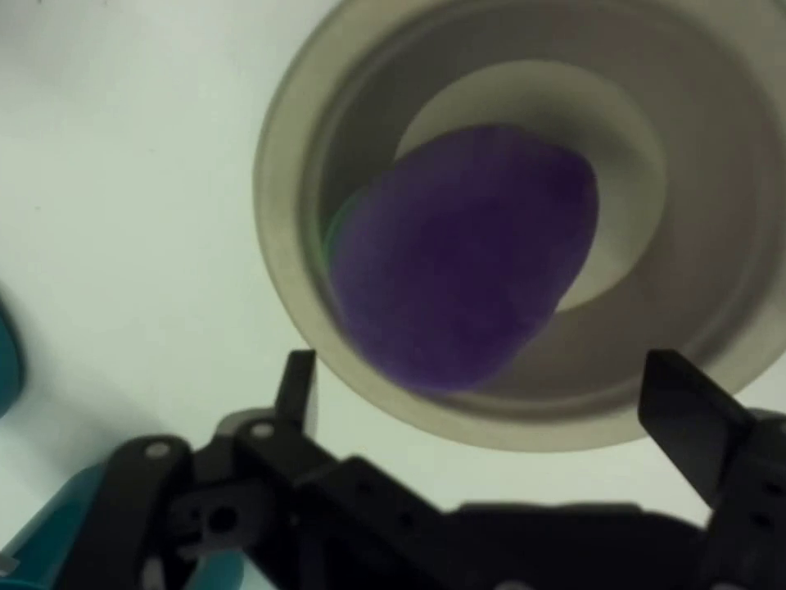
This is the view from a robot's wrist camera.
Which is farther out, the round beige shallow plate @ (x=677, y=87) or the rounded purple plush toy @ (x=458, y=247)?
The farther one is the round beige shallow plate.
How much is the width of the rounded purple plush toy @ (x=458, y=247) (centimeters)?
Close to 5.6 cm.
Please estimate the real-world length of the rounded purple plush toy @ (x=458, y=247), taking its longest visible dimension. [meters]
close to 0.080 m
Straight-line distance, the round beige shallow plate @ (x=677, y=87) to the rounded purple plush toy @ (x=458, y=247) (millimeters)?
It's about 82 mm.
